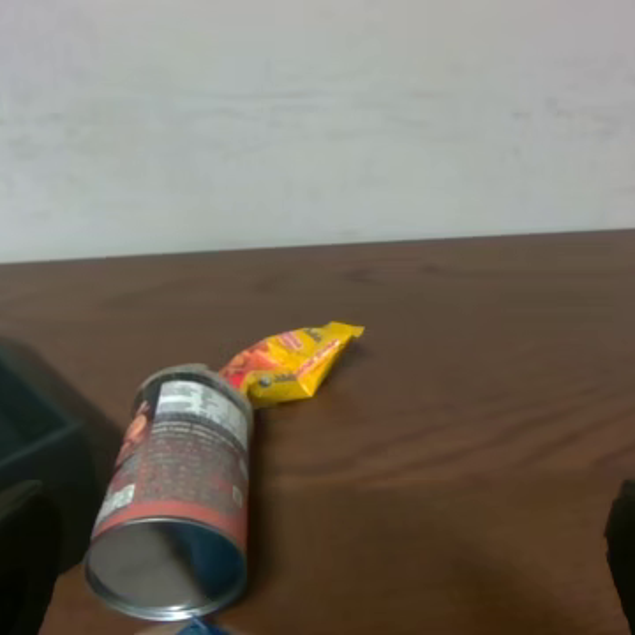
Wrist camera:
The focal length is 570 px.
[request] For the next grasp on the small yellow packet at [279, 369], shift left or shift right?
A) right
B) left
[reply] B
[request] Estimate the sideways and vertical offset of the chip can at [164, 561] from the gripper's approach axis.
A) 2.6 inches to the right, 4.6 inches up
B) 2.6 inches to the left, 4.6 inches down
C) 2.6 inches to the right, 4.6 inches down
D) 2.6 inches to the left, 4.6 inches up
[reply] B
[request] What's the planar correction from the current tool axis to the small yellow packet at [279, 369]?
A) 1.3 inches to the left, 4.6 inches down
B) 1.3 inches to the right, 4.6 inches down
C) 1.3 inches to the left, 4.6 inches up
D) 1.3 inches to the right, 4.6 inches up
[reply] A
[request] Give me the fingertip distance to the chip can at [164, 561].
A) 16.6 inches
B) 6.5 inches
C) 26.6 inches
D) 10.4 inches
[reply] B
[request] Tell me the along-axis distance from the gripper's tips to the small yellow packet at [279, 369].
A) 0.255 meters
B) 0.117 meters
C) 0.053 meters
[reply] A
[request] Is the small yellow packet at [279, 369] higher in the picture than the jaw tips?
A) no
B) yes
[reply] B
